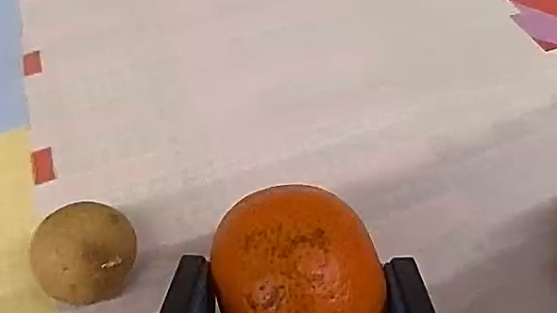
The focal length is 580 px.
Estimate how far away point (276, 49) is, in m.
0.203
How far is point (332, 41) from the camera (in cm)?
20.7
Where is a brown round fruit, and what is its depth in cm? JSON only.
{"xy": [84, 252], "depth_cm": 12.7}
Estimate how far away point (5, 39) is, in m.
0.203
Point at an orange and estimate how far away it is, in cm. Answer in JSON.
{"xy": [299, 285], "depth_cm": 10.0}
